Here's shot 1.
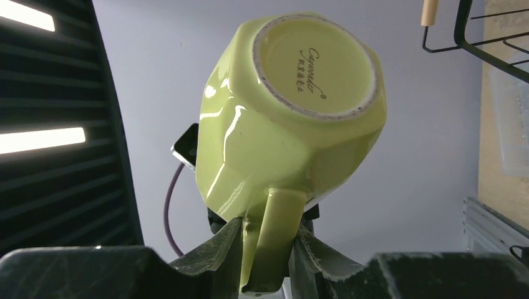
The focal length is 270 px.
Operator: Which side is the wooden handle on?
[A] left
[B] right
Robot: B
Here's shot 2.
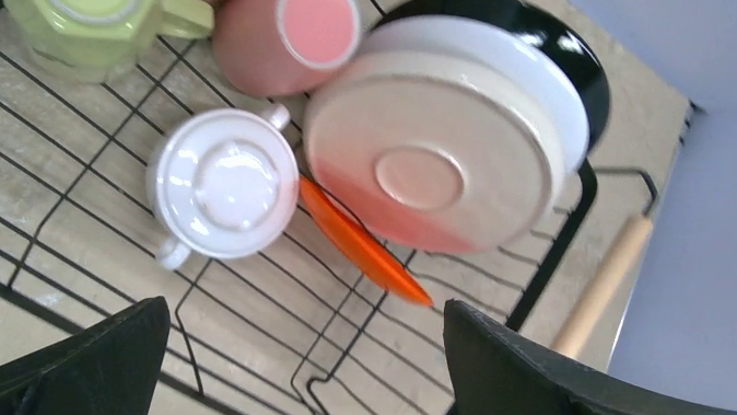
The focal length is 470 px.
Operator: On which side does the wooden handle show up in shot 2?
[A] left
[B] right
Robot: B
